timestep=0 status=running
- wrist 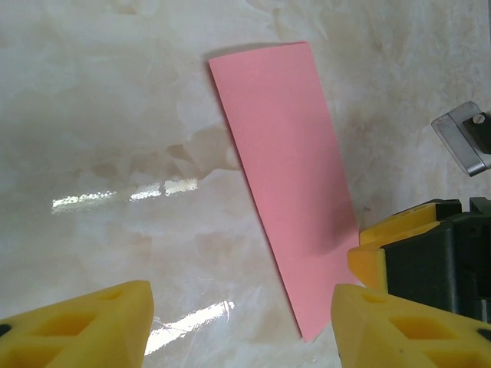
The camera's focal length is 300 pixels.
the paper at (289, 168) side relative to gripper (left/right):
right
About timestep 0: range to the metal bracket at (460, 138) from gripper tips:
148 millimetres
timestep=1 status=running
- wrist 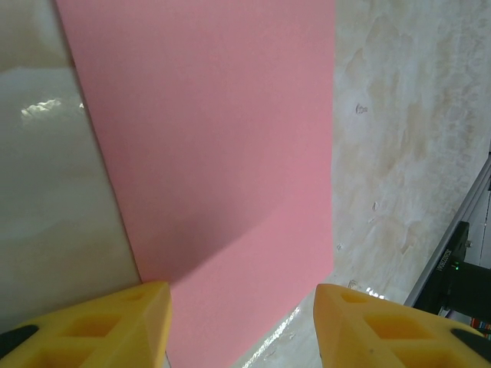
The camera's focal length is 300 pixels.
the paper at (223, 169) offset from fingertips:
left by 7 millimetres, up by 31 millimetres and forward by 27 millimetres
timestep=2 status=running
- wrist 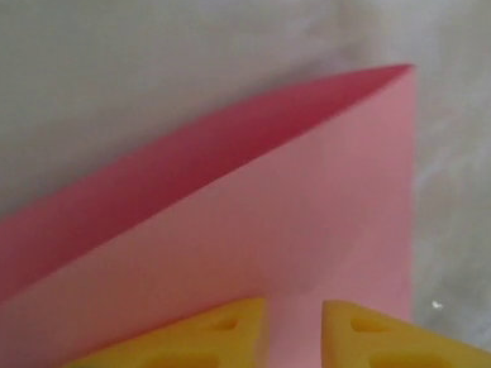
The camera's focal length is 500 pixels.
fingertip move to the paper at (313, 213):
right by 3 millimetres, up by 18 millimetres and forward by 10 millimetres
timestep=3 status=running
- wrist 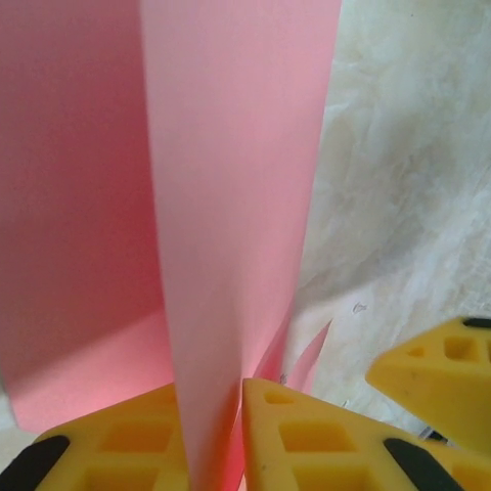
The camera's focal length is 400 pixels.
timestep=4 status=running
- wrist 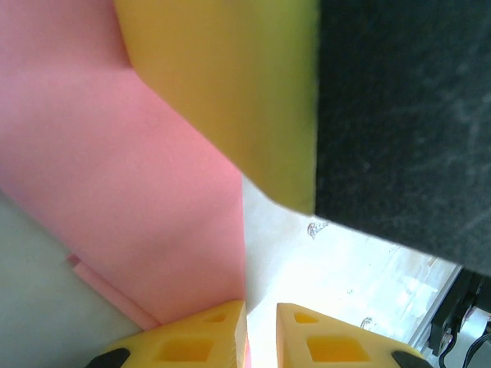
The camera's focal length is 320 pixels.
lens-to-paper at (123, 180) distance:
59 millimetres
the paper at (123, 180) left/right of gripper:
left
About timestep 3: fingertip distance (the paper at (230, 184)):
53 millimetres
